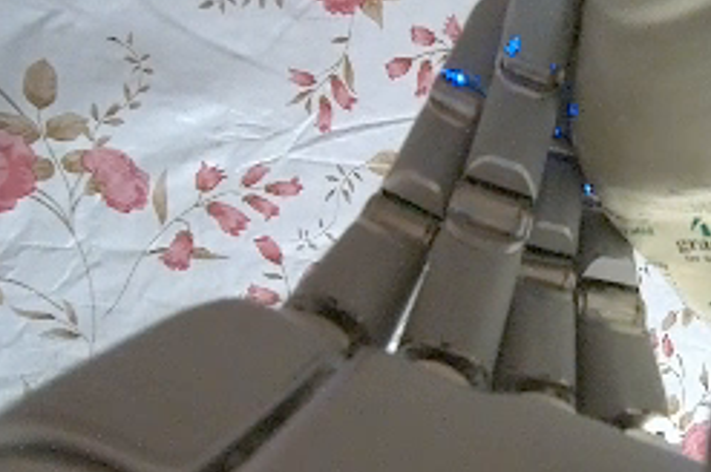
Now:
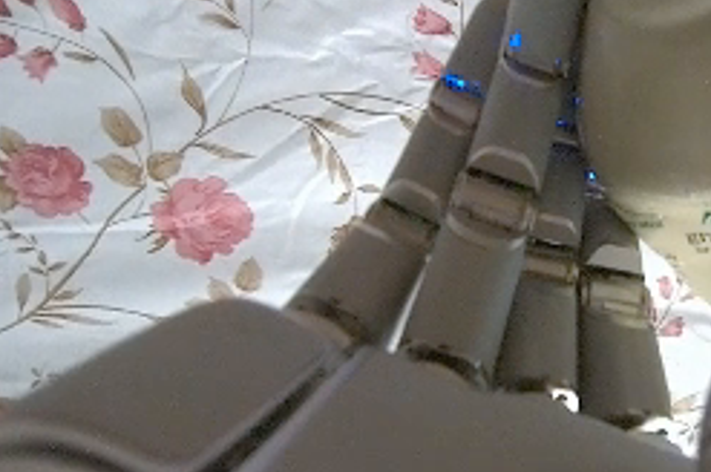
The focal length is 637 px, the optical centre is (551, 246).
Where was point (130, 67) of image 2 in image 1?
out of view
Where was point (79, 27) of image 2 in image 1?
out of view
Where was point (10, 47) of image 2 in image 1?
out of view
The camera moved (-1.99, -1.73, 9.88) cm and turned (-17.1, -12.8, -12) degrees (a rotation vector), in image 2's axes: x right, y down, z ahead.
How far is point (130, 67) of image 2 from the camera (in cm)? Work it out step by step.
In image 1: out of view, so can't triangulate
Depth ≈ 36.5 cm
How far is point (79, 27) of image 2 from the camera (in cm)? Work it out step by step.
In image 1: out of view, so can't triangulate
Depth ≈ 35.0 cm
